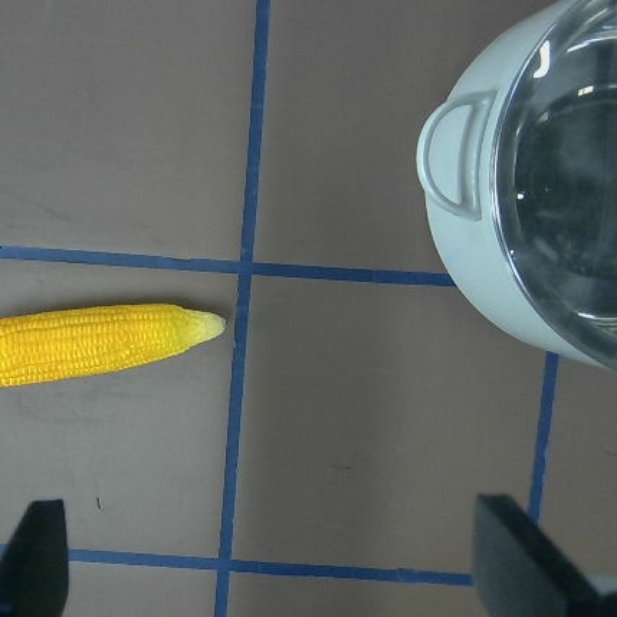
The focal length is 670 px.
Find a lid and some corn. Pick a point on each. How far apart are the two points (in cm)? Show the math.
Lid: pixel (580, 171), depth ~ 45.4 cm
Corn: pixel (56, 344), depth ~ 46.9 cm
Offset in the image plane ~ 38.1 cm
Depth offset = 46.9 - 45.4 = 1.5 cm
Total distance = sqrt(offset in the image plane**2 + depth offset**2) = sqrt(38.1**2 + 1.5**2) = 38.1 cm
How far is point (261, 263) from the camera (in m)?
0.508
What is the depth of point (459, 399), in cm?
51.4
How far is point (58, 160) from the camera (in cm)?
50.3
